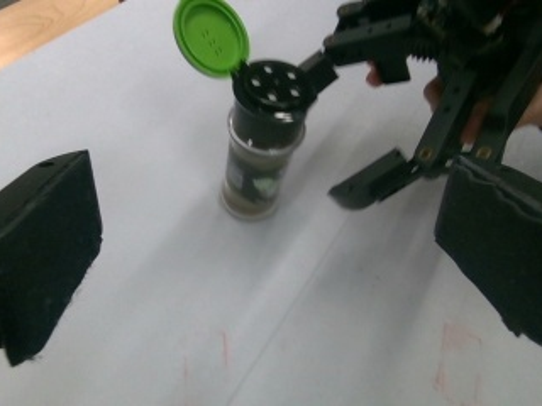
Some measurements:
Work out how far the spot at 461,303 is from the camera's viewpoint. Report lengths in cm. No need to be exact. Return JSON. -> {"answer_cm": 25}
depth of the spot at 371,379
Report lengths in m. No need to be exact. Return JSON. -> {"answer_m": 0.22}
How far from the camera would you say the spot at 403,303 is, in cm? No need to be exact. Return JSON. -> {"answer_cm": 24}
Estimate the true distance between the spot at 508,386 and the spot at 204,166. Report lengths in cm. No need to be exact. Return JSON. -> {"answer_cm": 24}
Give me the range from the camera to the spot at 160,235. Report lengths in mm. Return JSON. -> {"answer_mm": 236}
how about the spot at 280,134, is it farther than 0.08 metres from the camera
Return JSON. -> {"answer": true}
